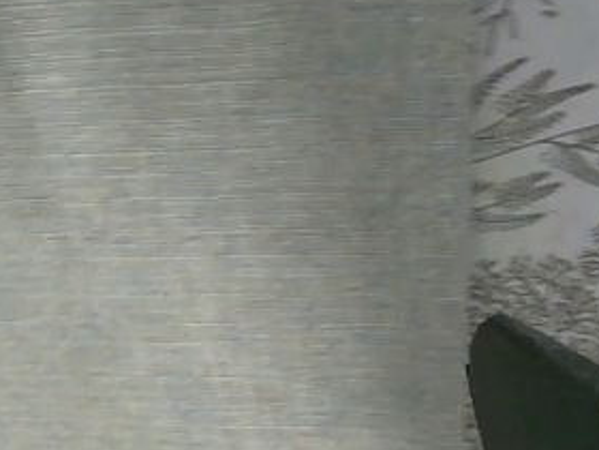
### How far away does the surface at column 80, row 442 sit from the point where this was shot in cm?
24.1 centimeters.

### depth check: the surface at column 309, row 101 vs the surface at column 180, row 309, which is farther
The surface at column 180, row 309.

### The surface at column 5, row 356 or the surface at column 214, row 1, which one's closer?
The surface at column 214, row 1.

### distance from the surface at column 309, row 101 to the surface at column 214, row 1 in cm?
2.7 centimeters.

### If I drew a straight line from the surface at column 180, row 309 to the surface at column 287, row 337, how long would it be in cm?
2.6 centimeters.

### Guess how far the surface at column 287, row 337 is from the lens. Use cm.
21.7 centimeters.

